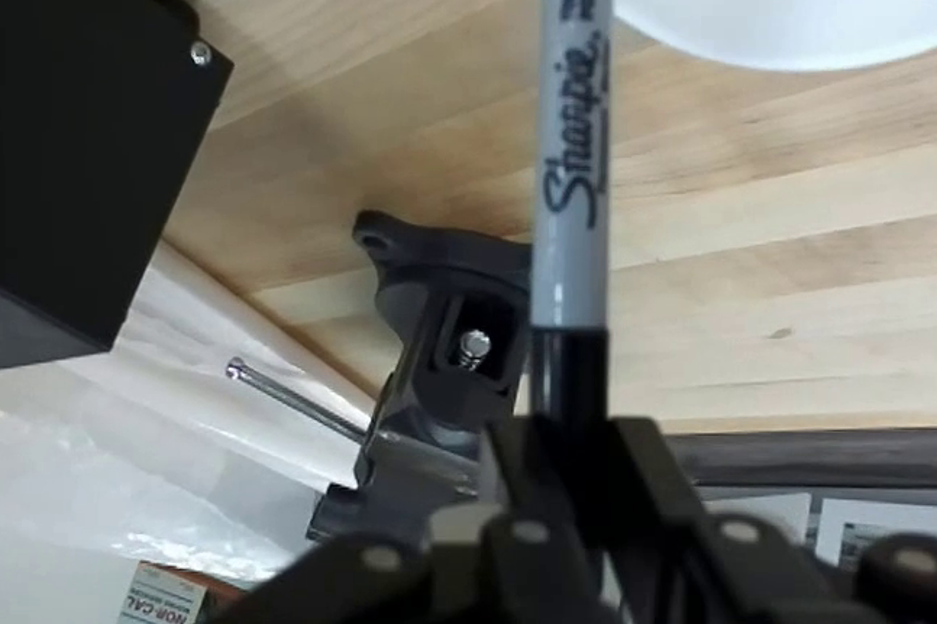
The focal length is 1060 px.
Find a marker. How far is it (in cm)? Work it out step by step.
Pixel: (574, 142)
Edge pixels: (539, 140), (608, 141)
Apparent size = √((608 - 539)² + (141 - 140)²) = 69 px
Real size ≈ 1.0 cm
Distance = focal length · real size / apparent size = 1060 · 1.0 / 69 = 15.4 cm
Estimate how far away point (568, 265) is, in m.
0.160
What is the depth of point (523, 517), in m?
0.130
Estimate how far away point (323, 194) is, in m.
0.540
